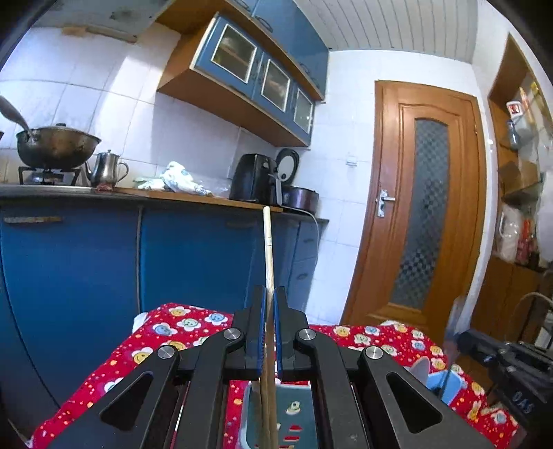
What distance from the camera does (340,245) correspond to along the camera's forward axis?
1427 millimetres

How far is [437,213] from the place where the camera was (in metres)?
1.052

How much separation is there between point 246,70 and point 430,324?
6.137ft

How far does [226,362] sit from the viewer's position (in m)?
0.067

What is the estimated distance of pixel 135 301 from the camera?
46.2 centimetres

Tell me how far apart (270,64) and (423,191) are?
1.212 metres

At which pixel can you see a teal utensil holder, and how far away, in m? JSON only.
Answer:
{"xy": [297, 411], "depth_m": 0.114}

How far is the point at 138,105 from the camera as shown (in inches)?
28.05

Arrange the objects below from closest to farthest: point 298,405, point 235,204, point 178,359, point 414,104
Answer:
point 178,359, point 298,405, point 235,204, point 414,104

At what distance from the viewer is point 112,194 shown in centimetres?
35.9

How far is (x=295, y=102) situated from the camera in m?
1.215

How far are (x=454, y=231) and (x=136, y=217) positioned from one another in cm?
158.4

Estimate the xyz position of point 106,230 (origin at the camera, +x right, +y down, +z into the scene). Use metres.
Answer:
(-0.368, -0.013, 0.370)

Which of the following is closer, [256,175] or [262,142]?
[256,175]

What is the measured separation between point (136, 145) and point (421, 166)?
1629 millimetres

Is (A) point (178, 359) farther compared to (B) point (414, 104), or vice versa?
(B) point (414, 104)

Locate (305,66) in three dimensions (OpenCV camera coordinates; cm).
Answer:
(22.6, -114.6, 108.9)

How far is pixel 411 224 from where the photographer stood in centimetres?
114.5
